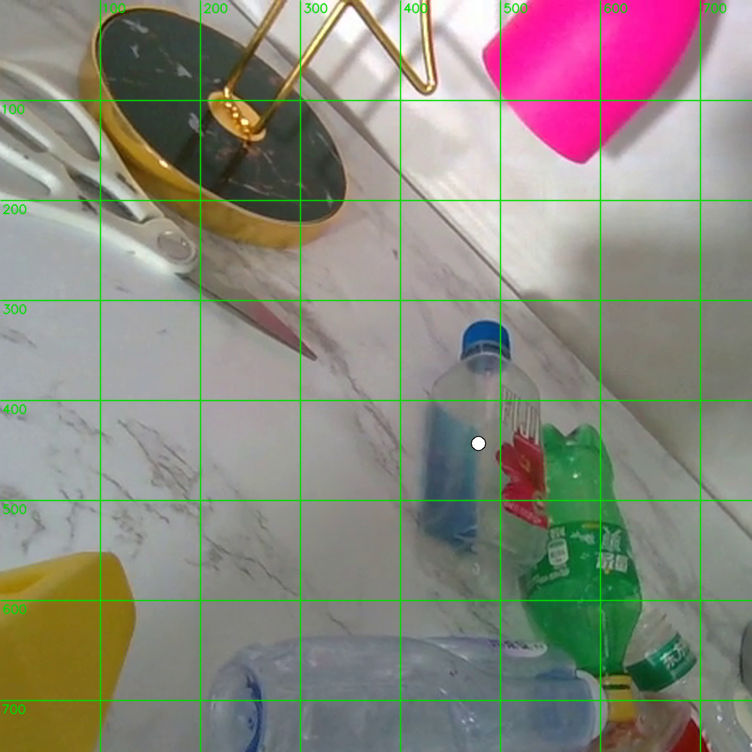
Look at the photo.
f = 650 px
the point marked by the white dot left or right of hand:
right
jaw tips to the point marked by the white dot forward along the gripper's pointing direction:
20.0 cm
